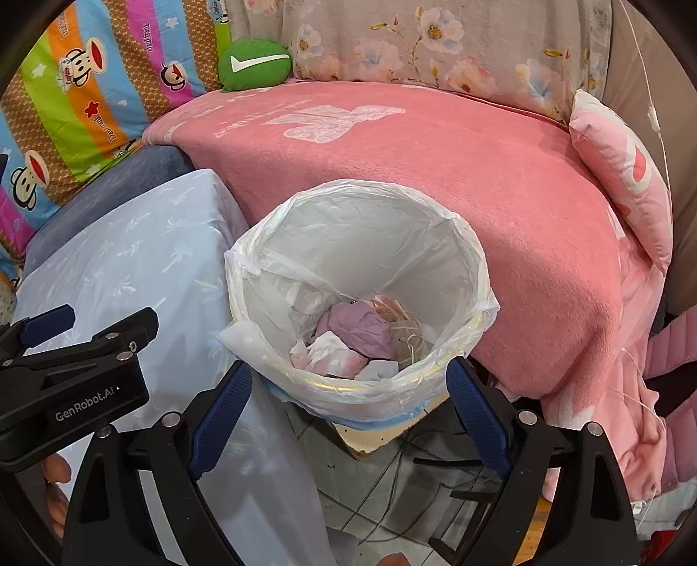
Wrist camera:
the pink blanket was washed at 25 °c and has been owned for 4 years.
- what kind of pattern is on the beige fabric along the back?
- a floral print
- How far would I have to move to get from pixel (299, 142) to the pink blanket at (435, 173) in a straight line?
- Going straight from pixel (299, 142) to the pink blanket at (435, 173) covers 8.7 inches.
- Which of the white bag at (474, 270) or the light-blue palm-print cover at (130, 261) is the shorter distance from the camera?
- Between the white bag at (474, 270) and the light-blue palm-print cover at (130, 261), the one closer to the camera is the white bag.
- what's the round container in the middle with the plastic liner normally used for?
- it's normally used for holding trash or other things people toss in.
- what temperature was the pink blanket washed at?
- 25 °c
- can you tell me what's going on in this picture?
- a two-jawed gripper is held over a lined bin with some crumpled items inside, next to a surface with a pink blanket and another with a light blue cover.
